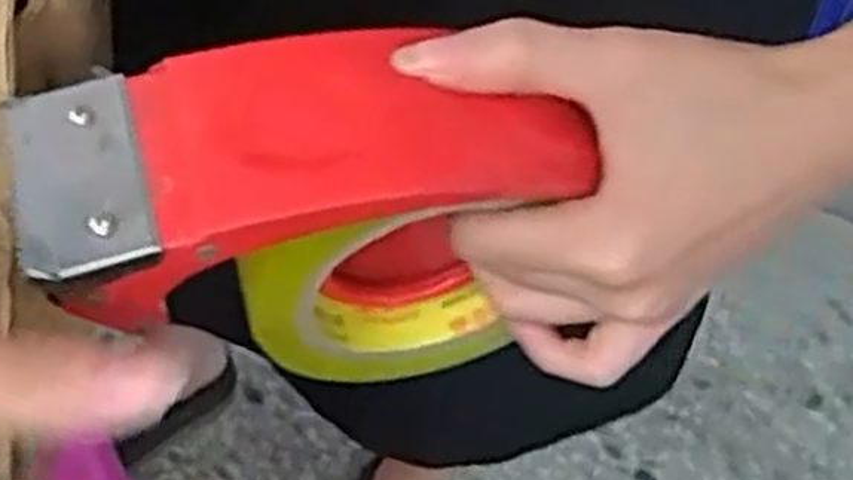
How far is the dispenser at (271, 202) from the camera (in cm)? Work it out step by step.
Edges: (15, 240), (598, 183)
True size ~ 17.2 cm
Size in the image = sqrt((598 - 15)**2 + (240 - 183)**2) = 586 px
Focal length ~ 1150 px
Distance from the camera = focal length * true size / size in the image = 1150 * 17.2 / 586 = 33.8 cm
